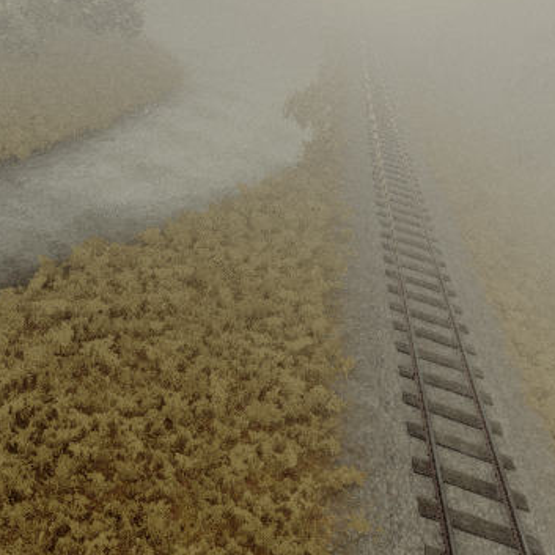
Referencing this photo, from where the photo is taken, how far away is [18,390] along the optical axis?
1089cm

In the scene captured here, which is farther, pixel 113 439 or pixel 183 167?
pixel 183 167

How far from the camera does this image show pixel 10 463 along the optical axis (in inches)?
369

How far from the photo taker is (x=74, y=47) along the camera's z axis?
3175 cm

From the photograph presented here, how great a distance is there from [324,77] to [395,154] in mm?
17966

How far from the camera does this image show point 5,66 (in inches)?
983

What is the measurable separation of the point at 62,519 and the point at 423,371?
990 cm

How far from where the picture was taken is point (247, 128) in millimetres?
30099

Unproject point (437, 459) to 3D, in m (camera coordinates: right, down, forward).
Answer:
(3.42, 3.94, 12.14)

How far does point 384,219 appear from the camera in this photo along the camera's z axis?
22.5m

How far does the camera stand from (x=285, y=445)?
1199cm

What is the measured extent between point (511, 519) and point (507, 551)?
28.9 inches

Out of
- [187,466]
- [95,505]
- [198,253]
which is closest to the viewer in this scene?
[95,505]

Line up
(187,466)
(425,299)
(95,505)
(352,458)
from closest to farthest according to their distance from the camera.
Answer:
(95,505) < (187,466) < (352,458) < (425,299)

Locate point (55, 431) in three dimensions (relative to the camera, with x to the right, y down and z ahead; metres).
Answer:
(-4.59, 3.14, 10.16)

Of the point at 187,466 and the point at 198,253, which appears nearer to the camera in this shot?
the point at 187,466

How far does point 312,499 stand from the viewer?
1129 centimetres

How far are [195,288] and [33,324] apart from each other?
506 cm

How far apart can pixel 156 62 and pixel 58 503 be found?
107 feet

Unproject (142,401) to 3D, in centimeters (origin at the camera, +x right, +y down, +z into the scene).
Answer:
(-323, 288, 1182)

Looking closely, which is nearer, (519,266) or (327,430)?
(327,430)

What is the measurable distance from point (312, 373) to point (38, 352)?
714 cm
